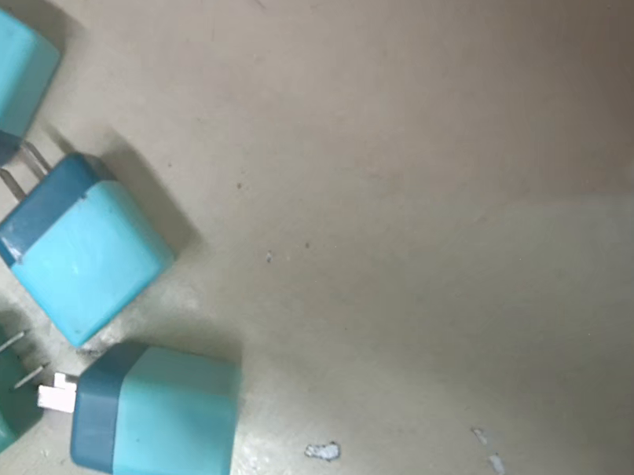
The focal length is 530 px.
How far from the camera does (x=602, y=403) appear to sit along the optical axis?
0.190 metres

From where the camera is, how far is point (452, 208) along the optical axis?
0.606 feet

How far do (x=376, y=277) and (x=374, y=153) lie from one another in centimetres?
3.7

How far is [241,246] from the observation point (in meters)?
0.180

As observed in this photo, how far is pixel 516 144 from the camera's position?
0.185 meters

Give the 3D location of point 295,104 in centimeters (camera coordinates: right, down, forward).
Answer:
(-0.9, -4.1, 17.9)

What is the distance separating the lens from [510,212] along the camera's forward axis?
0.186 m

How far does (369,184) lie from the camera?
18.2 centimetres

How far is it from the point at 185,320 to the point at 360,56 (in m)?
0.100

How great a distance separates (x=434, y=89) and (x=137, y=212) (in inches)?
3.95

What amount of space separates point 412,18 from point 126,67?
0.094 meters

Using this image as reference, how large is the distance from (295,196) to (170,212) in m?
0.043

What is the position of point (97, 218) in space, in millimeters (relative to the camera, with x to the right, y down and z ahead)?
(-66, -5, 149)

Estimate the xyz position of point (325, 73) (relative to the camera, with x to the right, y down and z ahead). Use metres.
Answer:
(0.001, -0.050, 0.180)

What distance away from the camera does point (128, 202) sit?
0.161m

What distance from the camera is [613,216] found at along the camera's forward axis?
0.188 meters

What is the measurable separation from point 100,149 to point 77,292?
0.051 m

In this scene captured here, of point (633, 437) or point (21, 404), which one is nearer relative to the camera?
point (21, 404)

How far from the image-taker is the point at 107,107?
0.571 ft
